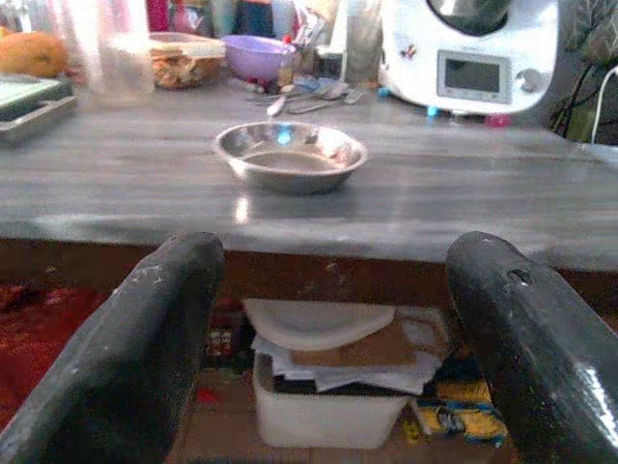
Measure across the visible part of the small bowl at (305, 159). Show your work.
Real size ≈ 13.0 cm
Edge pixels: (216, 150), (363, 165)
Size in pixels = √((363 − 216)² + (165 − 150)²) = 148 px
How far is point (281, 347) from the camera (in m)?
0.77
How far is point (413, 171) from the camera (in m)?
0.42
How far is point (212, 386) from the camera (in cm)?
97.2
